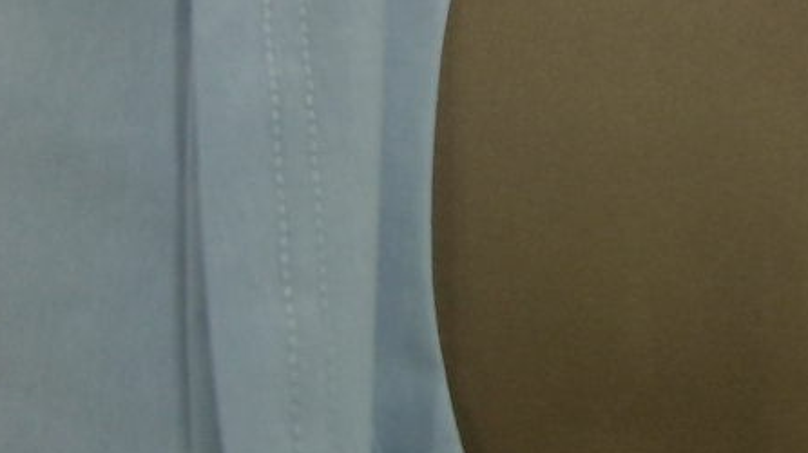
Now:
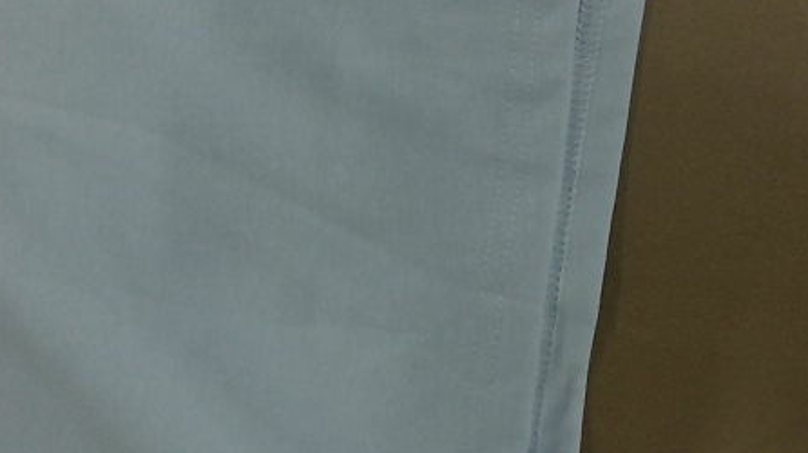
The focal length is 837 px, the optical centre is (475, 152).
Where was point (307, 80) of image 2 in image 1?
[34, 169]
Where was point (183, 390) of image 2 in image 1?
out of view
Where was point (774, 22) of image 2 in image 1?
[775, 63]
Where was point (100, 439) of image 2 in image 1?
out of view
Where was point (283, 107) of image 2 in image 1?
out of view
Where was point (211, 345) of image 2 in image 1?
out of view
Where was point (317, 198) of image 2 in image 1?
[55, 378]
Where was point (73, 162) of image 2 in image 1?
out of view
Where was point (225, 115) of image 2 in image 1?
out of view
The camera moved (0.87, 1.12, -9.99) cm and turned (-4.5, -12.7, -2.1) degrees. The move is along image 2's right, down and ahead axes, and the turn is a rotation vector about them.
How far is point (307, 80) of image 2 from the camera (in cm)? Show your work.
Same point in image 1: (34, 169)
Lens distortion: small
Without the rotation = (34, 169) rotated by (4.5, 12.7, 2.1) degrees = (250, 93)
Shift in x = 250 - 307 = -57 px
Pixels from centre = 250 - 475 = -225 px
Depth = (focal length * move right - pixels from centre * move ahead) / shift = (837 * 0.87 - (-225) * (-9.99)) / (-57) = (728.19 - 2247.75) / (-57) = -1519.56 / (-57) = 26.7 cm
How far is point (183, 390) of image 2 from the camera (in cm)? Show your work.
Same point in image 1: out of view, so can't triangulate
Depth by eye ~ 26.2 cm
